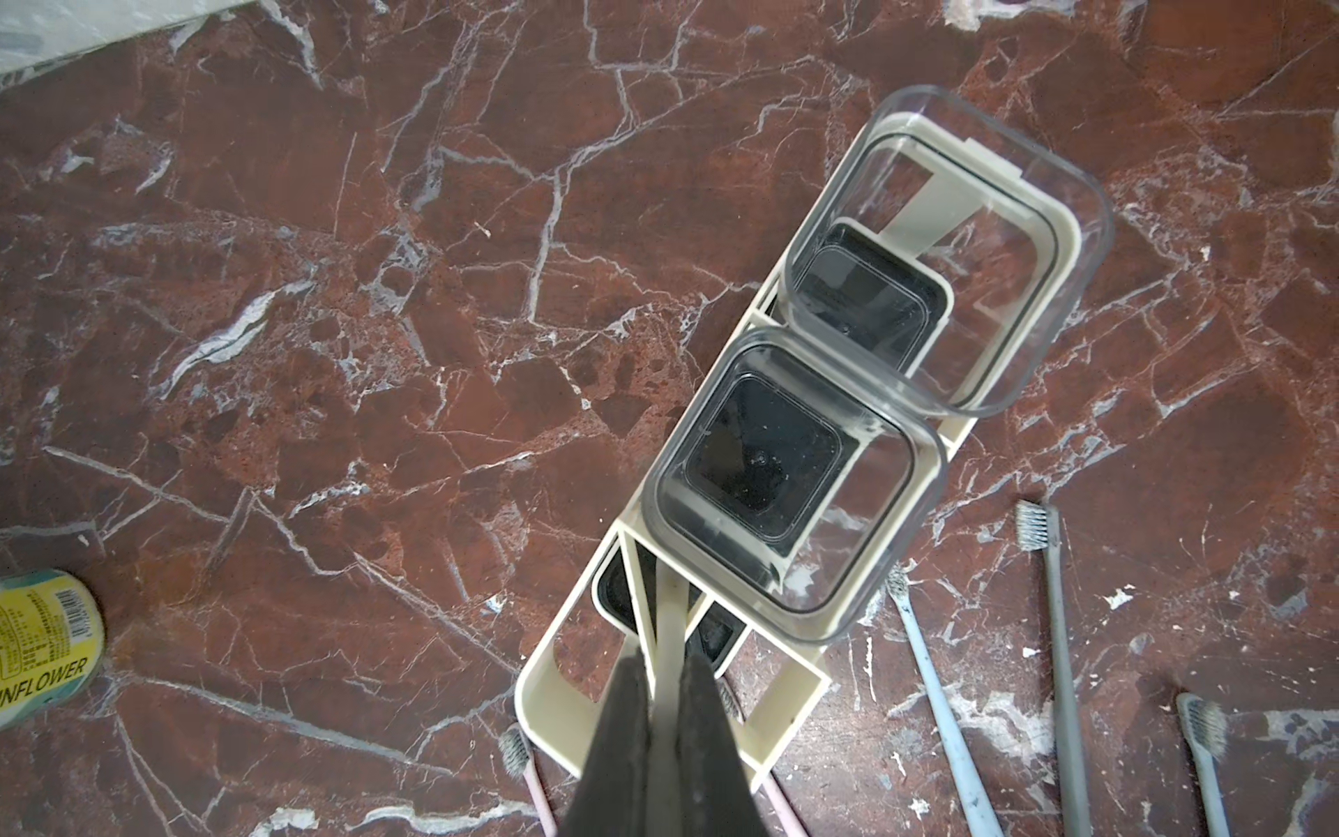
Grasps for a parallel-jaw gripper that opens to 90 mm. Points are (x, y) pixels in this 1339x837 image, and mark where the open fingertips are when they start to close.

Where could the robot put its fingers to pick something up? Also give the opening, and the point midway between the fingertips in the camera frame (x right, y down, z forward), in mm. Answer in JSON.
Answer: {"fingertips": [[673, 341], [755, 423]], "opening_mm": 46, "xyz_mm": [19, -13, 190]}

